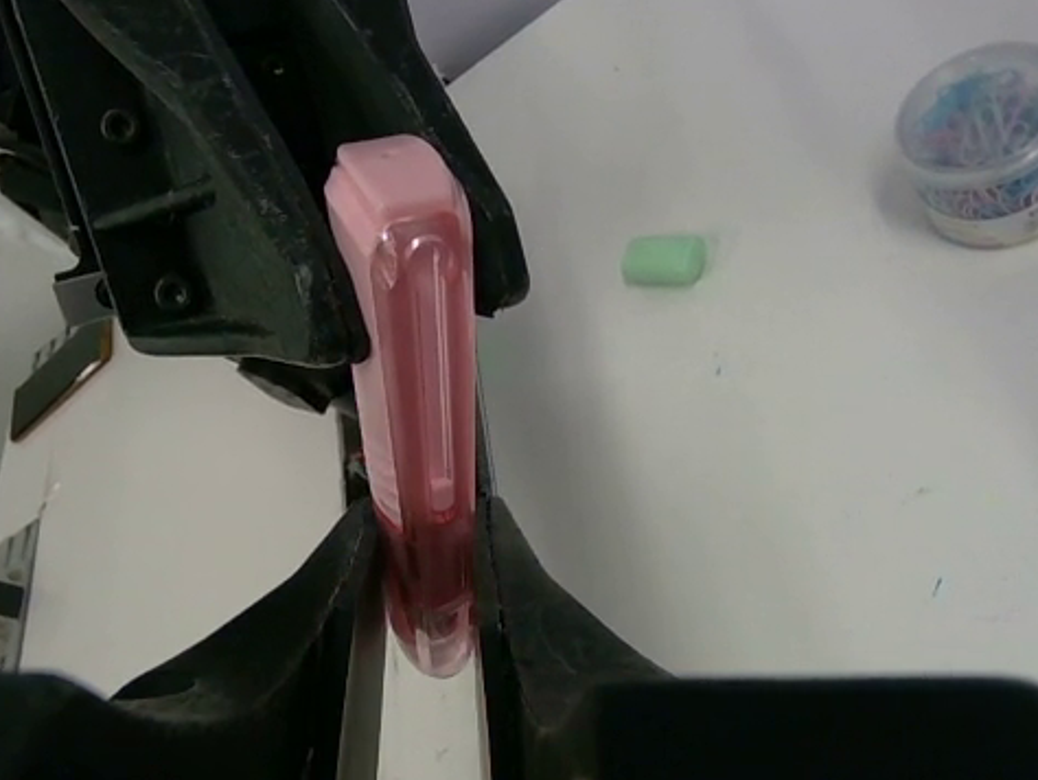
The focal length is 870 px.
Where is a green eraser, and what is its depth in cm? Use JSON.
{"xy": [658, 259], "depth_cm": 43.4}
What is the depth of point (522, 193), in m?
0.546
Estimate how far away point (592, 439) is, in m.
0.433
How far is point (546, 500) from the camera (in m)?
0.436
